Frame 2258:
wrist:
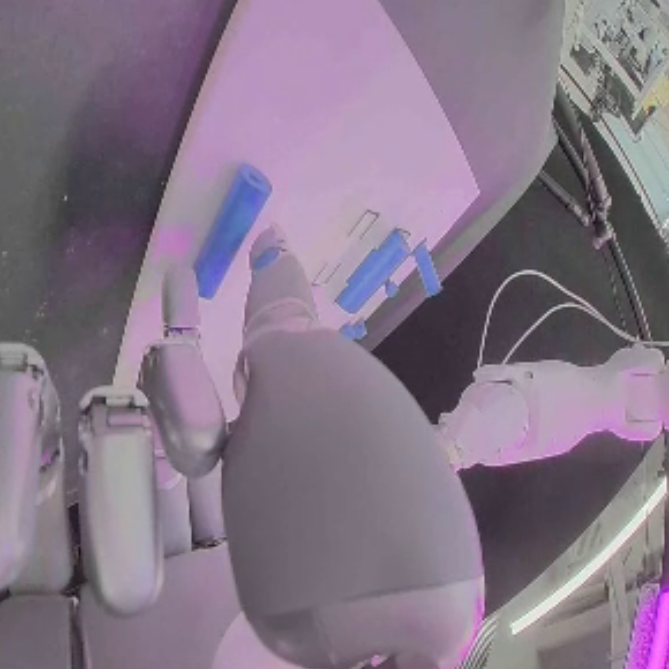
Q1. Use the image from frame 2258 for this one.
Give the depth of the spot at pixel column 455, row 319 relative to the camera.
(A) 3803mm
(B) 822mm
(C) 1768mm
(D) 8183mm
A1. (B) 822mm

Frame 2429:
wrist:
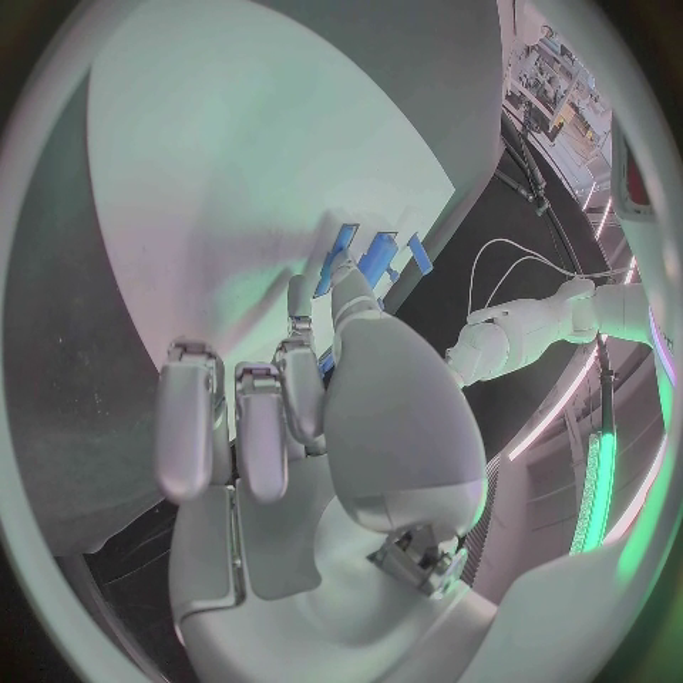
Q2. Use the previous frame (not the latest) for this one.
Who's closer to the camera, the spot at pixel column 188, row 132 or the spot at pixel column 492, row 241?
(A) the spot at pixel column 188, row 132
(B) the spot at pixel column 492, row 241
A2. (A) the spot at pixel column 188, row 132

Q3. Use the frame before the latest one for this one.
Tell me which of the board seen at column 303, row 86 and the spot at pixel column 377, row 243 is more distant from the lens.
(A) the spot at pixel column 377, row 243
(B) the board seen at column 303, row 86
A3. (A) the spot at pixel column 377, row 243

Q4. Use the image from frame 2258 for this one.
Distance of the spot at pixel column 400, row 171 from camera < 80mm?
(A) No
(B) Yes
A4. (A) No

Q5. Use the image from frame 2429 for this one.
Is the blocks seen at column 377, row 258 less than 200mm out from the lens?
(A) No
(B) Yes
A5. (B) Yes

